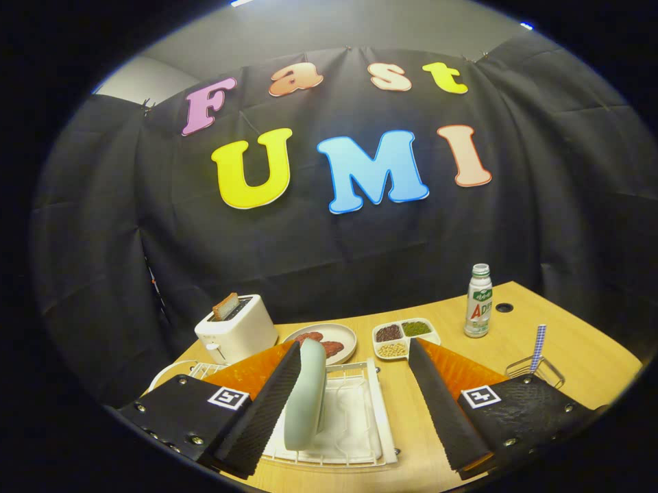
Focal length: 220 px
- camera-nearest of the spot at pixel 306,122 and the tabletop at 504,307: the tabletop at 504,307
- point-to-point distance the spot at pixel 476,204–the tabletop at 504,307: 0.462 m
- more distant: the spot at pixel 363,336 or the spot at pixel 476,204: the spot at pixel 476,204
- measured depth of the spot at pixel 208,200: 0.731 m
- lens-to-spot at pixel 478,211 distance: 0.698 m
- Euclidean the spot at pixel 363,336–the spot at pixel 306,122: 0.834 m
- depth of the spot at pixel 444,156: 0.703 m
